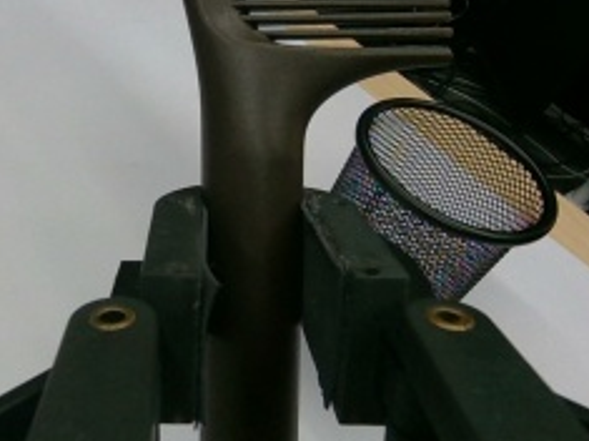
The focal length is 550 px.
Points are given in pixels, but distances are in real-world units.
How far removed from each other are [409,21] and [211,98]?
32 millimetres

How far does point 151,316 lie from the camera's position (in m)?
0.066

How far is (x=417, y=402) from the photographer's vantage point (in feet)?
0.221

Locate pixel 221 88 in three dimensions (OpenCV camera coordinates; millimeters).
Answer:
(-11, -19, 78)

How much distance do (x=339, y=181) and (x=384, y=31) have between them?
0.181 meters

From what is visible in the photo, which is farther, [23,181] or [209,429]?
[23,181]

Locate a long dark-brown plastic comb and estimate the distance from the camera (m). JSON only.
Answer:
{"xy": [264, 63], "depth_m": 0.077}

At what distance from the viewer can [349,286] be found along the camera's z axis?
0.070m

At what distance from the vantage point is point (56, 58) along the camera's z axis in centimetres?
36.2

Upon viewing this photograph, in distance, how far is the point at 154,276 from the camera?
0.067m

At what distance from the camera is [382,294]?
72 millimetres

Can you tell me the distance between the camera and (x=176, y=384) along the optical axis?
0.227 feet

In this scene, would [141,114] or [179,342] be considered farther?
[141,114]

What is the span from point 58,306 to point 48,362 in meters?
0.028

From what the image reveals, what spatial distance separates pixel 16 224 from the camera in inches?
10.31

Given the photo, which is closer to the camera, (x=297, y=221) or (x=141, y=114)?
(x=297, y=221)

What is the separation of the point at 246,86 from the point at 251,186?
1.4 centimetres

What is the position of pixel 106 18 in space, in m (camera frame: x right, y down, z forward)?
(-0.152, -0.164, 0.418)
